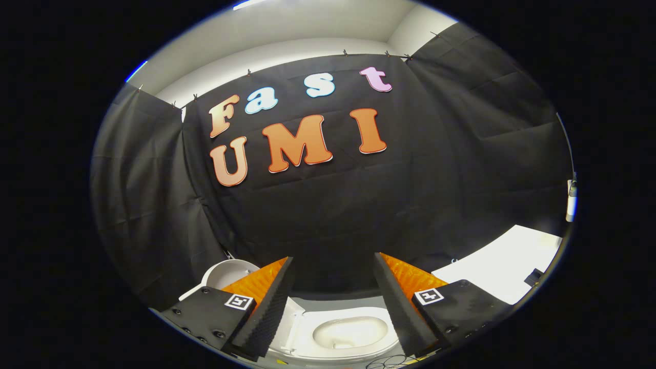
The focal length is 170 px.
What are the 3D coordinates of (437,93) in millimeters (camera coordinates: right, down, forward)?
(823, -885, 893)

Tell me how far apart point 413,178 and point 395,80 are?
0.914 meters

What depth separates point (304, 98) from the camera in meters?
0.955

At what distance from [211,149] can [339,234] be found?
112.7 centimetres

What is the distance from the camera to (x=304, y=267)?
1.015 metres

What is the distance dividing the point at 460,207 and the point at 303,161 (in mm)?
1096

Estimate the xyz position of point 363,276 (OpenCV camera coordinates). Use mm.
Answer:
(211, 670, 1002)

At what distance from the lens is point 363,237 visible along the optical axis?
3.168ft

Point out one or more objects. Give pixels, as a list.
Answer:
- small white toilet [339, 333]
- white tabletop [502, 266]
- lid [228, 274]

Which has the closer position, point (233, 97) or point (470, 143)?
point (470, 143)

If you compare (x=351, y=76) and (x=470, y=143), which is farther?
(x=351, y=76)

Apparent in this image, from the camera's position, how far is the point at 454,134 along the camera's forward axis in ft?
2.938

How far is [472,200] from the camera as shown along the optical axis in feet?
2.816

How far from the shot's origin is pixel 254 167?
0.937 meters

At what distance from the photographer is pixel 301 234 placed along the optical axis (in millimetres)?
973

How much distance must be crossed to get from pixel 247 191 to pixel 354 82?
1.137m

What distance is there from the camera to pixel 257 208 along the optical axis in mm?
961
